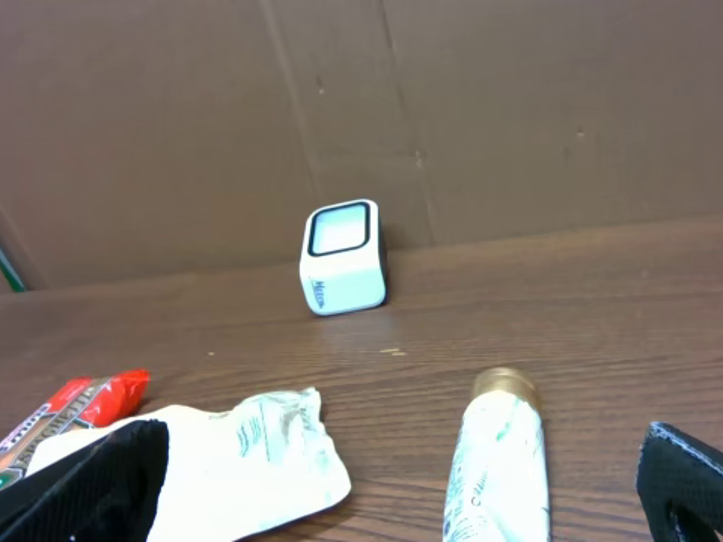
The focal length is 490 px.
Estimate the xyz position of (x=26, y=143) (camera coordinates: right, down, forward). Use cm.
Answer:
(-54.6, -20.9, 83.7)

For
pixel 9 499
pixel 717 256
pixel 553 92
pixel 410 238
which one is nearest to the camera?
pixel 9 499

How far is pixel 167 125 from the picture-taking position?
71.7 centimetres

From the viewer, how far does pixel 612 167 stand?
0.54 m

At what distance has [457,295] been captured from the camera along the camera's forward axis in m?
0.52

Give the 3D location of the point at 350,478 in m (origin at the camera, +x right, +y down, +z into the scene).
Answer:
(-0.007, 0.142, 0.336)

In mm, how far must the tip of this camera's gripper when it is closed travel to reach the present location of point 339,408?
322

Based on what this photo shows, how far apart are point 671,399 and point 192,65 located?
657 mm

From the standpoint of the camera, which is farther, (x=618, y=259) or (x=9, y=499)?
(x=618, y=259)

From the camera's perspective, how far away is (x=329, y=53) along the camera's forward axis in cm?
58.7

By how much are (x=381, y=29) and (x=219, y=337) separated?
1.313ft

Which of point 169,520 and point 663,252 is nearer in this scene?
point 169,520

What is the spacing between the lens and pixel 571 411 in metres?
0.33

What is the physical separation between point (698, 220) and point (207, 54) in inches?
24.83

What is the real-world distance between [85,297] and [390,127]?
58.9cm

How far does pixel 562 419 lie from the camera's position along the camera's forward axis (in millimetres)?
328

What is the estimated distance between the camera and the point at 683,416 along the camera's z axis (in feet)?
0.99

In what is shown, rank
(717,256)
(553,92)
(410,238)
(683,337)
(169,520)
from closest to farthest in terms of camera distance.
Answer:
(169,520) < (683,337) < (717,256) < (553,92) < (410,238)

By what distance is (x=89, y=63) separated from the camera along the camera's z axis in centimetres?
71.4

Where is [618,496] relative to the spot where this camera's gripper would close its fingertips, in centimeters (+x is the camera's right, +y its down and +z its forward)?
(13.9, 9.4, 17.2)

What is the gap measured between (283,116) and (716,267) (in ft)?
1.72

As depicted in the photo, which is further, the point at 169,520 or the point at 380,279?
the point at 380,279

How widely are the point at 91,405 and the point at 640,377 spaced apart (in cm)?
45.5

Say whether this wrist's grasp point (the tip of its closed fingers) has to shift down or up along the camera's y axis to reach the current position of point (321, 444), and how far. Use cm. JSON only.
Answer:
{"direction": "down", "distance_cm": 8.7}

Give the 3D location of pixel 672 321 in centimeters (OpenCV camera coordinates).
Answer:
(25.8, 4.2, 38.4)

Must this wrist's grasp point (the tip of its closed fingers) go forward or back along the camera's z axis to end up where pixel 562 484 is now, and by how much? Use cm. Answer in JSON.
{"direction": "forward", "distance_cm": 19.0}

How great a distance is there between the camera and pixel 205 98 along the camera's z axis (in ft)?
2.21
